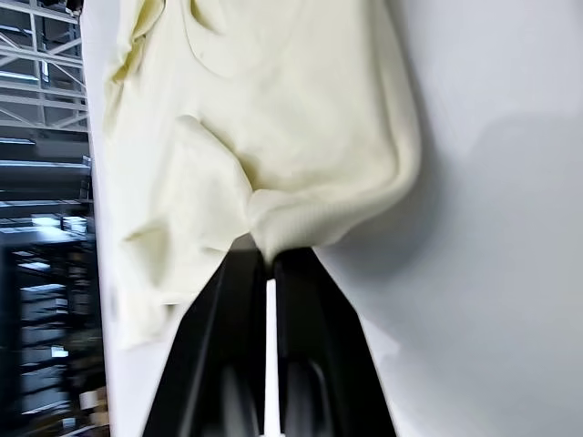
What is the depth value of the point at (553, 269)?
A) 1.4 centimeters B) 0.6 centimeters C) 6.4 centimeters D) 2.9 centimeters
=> C
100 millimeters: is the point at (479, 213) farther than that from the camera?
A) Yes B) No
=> B
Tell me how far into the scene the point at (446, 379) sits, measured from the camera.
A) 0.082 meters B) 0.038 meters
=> A
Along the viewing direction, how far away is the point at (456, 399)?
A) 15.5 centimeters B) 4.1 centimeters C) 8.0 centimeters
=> C
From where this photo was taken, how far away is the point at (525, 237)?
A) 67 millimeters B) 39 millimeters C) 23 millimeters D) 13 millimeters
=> A
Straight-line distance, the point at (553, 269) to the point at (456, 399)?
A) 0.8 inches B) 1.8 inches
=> B
